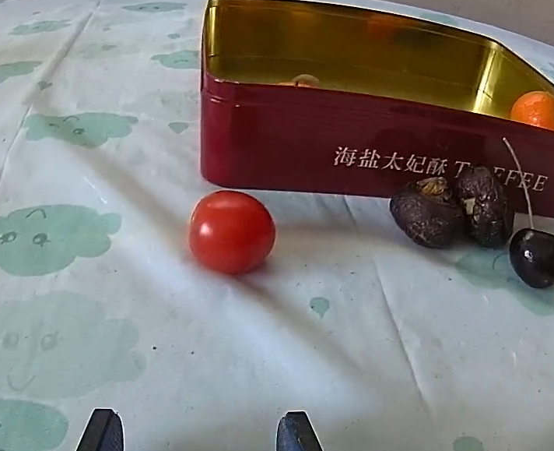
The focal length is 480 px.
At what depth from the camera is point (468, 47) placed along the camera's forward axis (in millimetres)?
357

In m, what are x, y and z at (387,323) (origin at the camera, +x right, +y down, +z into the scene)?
(0.041, 0.034, 0.168)

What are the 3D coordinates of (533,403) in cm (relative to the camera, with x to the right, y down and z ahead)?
(9.6, 5.9, 14.9)

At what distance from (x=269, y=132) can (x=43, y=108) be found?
0.156m

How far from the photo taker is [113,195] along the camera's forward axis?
0.203m

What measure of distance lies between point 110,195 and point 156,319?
2.88 inches

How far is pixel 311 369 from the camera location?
148 mm

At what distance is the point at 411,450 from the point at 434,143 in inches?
5.39

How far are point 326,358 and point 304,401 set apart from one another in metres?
0.018

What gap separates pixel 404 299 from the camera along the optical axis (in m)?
0.179

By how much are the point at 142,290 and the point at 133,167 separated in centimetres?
8.2

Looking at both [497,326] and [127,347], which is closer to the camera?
[127,347]

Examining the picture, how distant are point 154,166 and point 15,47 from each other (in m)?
0.255

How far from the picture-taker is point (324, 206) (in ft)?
0.714

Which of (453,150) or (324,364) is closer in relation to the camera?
(324,364)

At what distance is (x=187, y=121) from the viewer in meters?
0.266

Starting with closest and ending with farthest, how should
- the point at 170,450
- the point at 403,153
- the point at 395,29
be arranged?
the point at 170,450
the point at 403,153
the point at 395,29

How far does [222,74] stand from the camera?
324 mm

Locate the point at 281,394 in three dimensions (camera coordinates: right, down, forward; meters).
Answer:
(0.002, 0.051, 0.140)

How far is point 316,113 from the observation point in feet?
0.655

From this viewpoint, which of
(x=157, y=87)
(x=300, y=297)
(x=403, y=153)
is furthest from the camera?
(x=157, y=87)

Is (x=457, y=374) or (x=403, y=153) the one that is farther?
(x=403, y=153)

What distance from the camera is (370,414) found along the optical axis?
13.8cm
